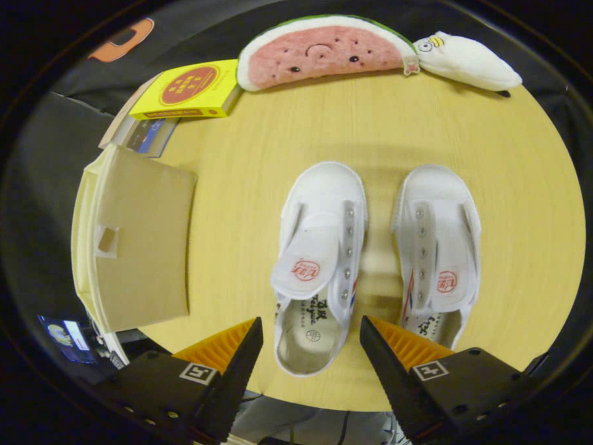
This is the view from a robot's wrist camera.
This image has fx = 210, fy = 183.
From where the picture was taken, point (482,274) is about 6.3 inches away.
Point (471,191) appears at a camera distance of 7.2 inches.
Along the camera's viewing axis, point (140,217) is 8.7 inches out.
Point (144,261) appears at a camera distance of 8.8 inches.
Depth comparison of point (272,245) and point (455,254): the farther is point (272,245).
Point (252,264) sits 10.2 inches from the camera.
The vector from point (140,217) to point (471,191) has a length of 16.4 inches.
